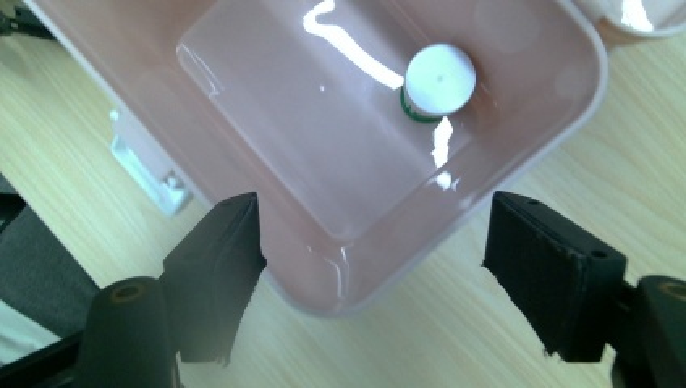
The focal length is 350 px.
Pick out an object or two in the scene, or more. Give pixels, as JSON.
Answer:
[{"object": "green band", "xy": [410, 110]}]

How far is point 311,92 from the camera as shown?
0.26 meters

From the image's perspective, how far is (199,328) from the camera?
0.228 feet

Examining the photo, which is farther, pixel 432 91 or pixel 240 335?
pixel 240 335

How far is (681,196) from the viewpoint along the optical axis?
252 millimetres

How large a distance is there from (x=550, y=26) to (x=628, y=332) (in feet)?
0.42

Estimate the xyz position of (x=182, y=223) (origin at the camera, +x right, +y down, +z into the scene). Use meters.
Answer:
(-0.126, 0.024, 0.277)

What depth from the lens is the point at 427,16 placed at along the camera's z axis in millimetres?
248

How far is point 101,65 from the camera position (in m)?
0.15

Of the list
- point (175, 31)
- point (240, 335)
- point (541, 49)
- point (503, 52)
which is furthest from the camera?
point (240, 335)

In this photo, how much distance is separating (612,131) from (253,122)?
0.26 m

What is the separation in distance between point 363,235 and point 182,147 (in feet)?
0.49

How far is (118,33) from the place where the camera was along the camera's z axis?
0.20 meters

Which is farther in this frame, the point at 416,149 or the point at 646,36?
the point at 416,149

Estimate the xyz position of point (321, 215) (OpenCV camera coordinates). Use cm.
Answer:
(-1.6, 1.7, 26.8)

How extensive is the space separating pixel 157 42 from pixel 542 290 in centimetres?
27.5

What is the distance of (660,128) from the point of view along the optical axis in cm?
25.0

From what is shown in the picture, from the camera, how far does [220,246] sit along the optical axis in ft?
0.24
